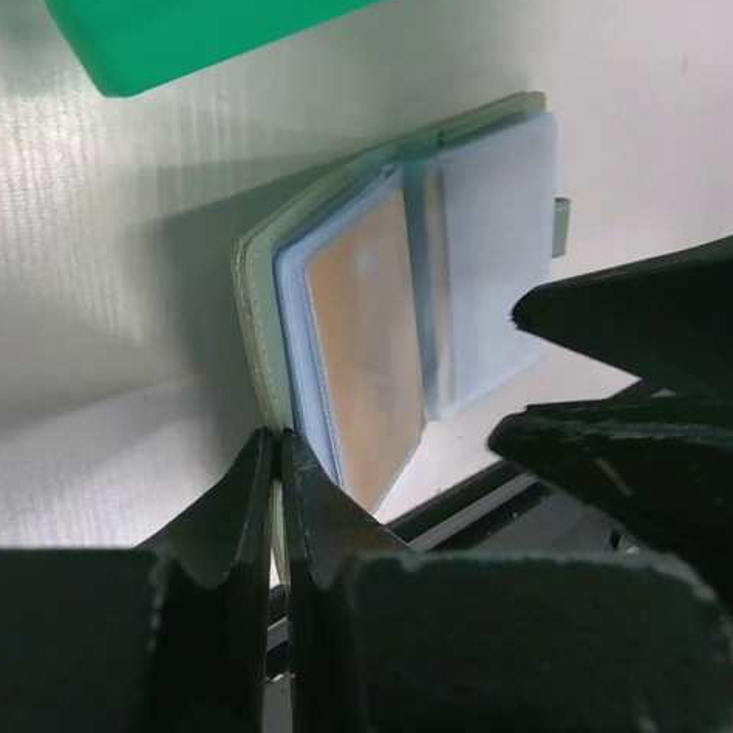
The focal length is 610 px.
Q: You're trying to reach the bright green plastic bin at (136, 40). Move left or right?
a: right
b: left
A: b
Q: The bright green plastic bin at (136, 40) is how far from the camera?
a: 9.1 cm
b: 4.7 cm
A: a
